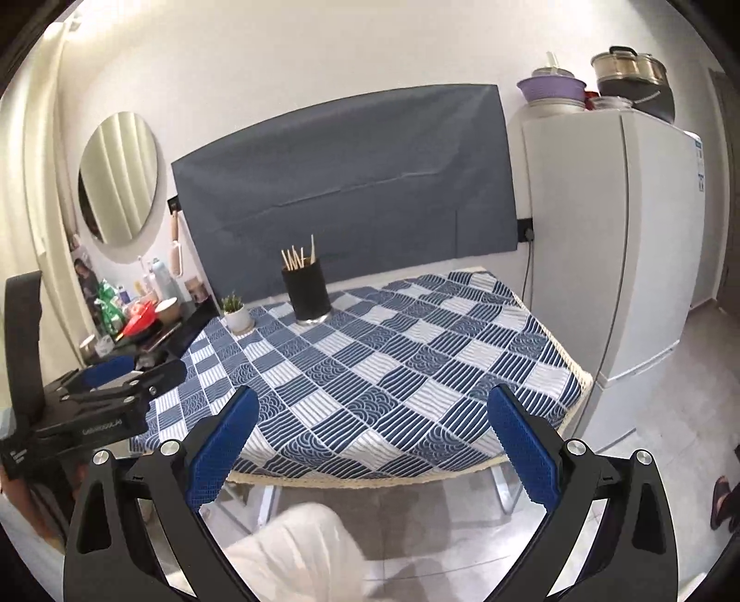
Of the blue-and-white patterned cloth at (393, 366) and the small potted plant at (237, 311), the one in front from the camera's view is the blue-and-white patterned cloth.
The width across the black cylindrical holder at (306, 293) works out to 10.2 centimetres.
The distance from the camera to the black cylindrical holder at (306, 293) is 74.0 centimetres.
